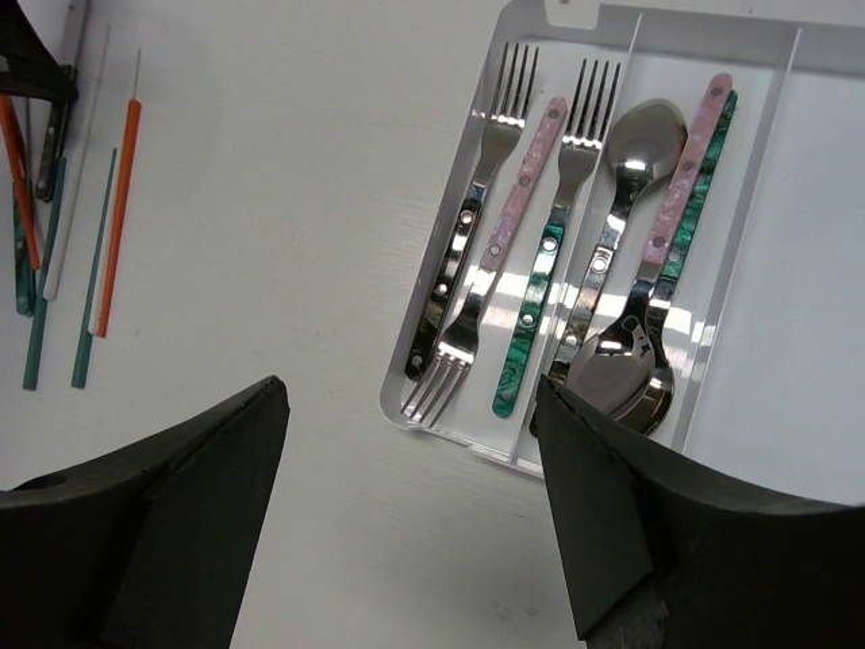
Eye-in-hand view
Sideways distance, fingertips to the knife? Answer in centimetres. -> Left by 31.1 cm.
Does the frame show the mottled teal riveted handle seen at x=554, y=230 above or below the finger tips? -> Above.
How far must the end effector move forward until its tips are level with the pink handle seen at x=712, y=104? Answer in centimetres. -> About 20.5 cm.
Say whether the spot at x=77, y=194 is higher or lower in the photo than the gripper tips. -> Higher.
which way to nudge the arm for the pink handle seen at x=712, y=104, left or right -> Right.
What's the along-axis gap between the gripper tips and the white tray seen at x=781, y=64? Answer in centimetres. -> About 22.4 cm.
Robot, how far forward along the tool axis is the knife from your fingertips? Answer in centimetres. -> About 28.5 cm.
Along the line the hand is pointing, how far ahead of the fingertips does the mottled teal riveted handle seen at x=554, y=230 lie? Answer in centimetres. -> About 16.2 cm.
